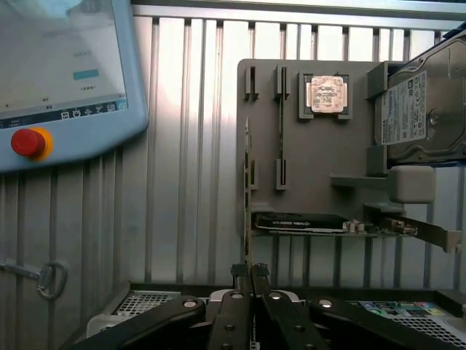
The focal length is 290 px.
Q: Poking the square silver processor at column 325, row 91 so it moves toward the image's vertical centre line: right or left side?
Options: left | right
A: right
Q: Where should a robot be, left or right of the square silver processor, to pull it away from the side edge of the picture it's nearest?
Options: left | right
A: left
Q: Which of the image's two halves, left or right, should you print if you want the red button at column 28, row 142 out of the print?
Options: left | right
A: right
